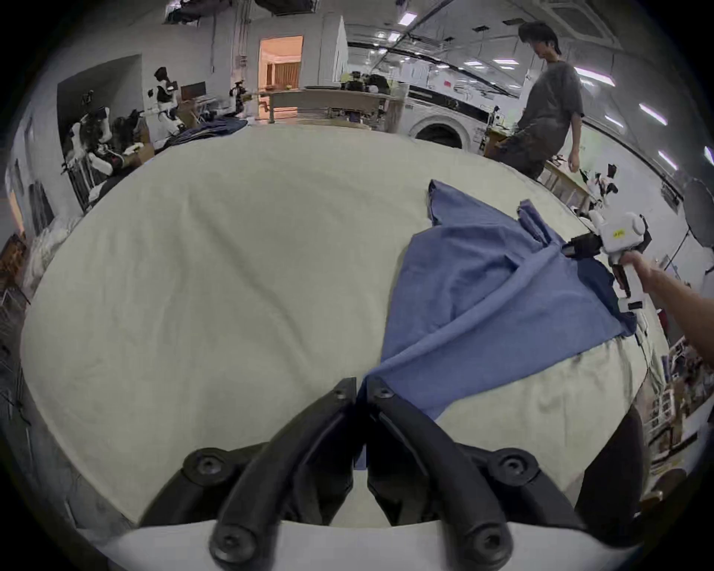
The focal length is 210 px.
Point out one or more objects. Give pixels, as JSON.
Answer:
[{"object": "shirt", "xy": [483, 289]}]

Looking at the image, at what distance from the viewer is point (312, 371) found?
13.9 cm

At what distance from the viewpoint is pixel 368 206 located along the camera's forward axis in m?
0.280

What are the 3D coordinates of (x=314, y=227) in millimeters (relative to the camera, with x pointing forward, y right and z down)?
(234, -50, -68)

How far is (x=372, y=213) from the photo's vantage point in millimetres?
269

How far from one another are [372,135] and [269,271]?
0.721m

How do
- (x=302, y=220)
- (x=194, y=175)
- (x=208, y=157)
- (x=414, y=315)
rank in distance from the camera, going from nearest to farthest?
1. (x=414, y=315)
2. (x=302, y=220)
3. (x=194, y=175)
4. (x=208, y=157)

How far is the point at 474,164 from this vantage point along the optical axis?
24.43 inches

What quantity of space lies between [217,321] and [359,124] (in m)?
1.858

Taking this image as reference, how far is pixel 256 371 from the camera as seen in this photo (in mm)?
131

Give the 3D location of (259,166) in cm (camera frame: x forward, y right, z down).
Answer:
(33.5, -18.7, -22.9)

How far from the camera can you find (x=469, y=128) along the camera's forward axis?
0.993 meters

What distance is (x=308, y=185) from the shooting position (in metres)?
0.299

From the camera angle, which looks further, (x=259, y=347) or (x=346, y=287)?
(x=346, y=287)

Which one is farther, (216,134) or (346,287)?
(216,134)

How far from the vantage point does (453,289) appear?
0.664 ft

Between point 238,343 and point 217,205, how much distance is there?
21.7cm

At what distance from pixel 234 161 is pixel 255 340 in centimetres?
41.3
